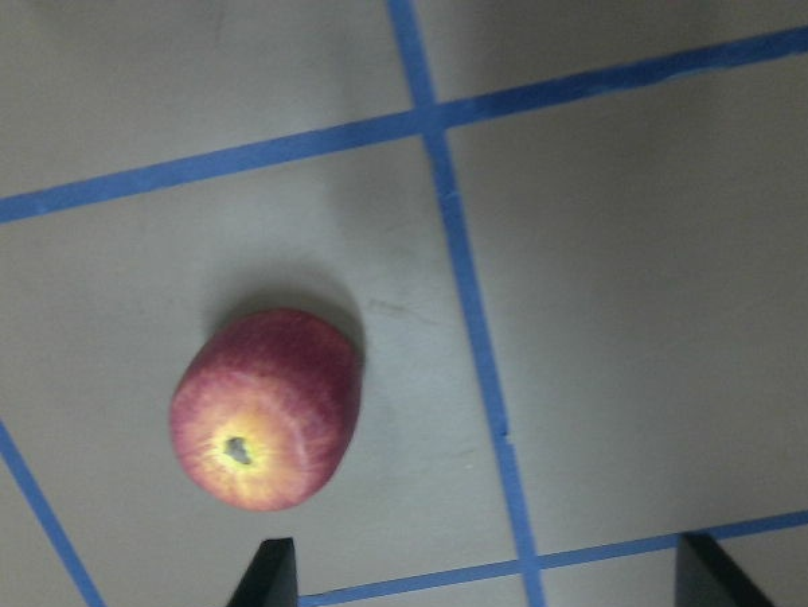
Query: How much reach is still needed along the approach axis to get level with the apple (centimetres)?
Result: 7.3 centimeters in the pointing direction.
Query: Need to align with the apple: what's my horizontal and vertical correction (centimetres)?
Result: Go 7.6 centimeters left and 2.0 centimeters up.
